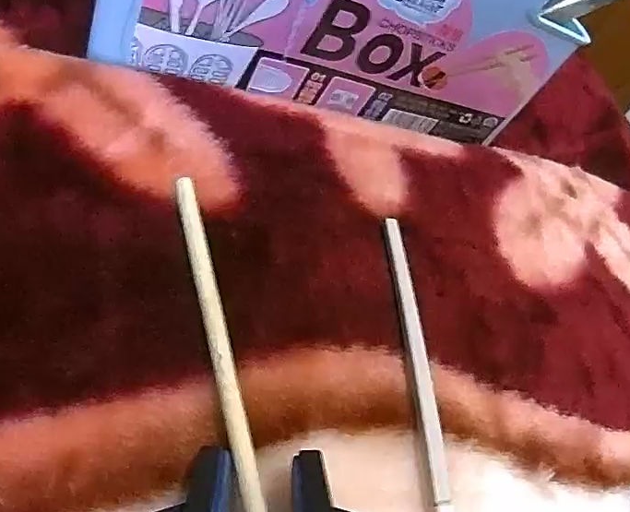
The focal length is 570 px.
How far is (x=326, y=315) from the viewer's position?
153 mm

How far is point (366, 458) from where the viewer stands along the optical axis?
0.134 meters

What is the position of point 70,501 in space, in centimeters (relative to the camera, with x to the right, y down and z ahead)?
(-4.9, 4.9, 10.0)

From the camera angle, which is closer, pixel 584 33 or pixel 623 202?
pixel 584 33

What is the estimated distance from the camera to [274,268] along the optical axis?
154mm

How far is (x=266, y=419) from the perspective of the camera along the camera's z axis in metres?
0.129

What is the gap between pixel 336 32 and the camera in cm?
18.5

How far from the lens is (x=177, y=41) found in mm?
180

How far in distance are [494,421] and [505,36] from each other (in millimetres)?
140

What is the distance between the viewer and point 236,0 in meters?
0.169

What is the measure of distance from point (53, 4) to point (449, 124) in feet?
0.575

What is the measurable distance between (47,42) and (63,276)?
0.395ft

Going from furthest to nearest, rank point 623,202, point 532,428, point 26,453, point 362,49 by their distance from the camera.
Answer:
point 623,202
point 362,49
point 532,428
point 26,453

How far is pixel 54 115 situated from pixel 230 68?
6.7 cm

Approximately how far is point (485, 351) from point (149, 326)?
10.3 cm

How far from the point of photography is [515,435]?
0.158m

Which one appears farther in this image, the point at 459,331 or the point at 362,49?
the point at 362,49

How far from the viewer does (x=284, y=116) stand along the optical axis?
195mm

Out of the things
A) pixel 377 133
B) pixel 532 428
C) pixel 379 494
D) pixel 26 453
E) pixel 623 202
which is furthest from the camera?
pixel 623 202

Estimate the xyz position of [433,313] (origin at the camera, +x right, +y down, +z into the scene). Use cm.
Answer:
(3.6, 1.7, 17.0)

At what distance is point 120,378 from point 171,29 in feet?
0.385

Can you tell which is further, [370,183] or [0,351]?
[370,183]

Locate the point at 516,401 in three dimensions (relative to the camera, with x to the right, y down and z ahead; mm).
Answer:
(63, 44, 166)
